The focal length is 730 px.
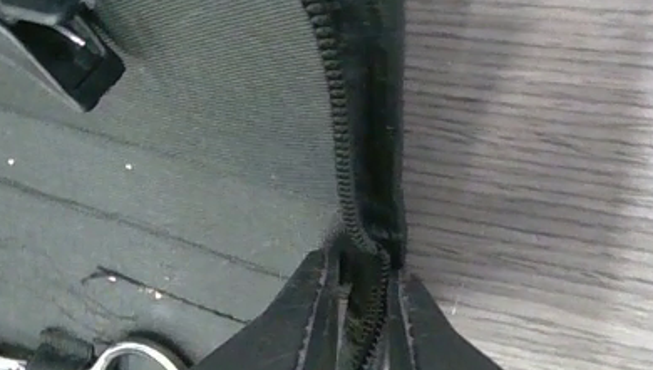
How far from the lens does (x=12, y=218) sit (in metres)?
0.184

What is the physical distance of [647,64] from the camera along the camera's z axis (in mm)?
117

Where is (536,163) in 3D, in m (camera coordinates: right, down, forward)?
(0.039, -0.004, 0.131)

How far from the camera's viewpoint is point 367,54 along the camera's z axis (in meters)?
0.128

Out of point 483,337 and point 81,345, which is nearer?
point 483,337

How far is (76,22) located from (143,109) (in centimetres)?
2.1

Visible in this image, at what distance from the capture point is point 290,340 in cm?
10.1

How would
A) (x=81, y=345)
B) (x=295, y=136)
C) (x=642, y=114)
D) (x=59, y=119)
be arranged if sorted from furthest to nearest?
(x=81, y=345), (x=59, y=119), (x=295, y=136), (x=642, y=114)

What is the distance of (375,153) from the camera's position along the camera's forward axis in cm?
13.5

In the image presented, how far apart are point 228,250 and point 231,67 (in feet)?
0.137

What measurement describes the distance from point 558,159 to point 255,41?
60mm

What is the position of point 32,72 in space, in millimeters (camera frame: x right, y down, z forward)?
(-58, -22, 148)

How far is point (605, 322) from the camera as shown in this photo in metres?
0.135

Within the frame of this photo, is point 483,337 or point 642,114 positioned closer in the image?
point 642,114

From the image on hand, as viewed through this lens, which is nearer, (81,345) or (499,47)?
(499,47)

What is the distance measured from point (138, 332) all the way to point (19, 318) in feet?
0.125

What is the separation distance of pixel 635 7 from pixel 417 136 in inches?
1.77

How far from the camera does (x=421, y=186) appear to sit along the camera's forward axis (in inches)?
5.59

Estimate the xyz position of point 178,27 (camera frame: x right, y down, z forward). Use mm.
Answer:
(-28, -30, 143)

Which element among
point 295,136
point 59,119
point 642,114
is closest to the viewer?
point 642,114

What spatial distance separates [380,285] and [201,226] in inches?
1.70

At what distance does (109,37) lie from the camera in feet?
0.492

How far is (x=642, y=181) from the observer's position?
124mm
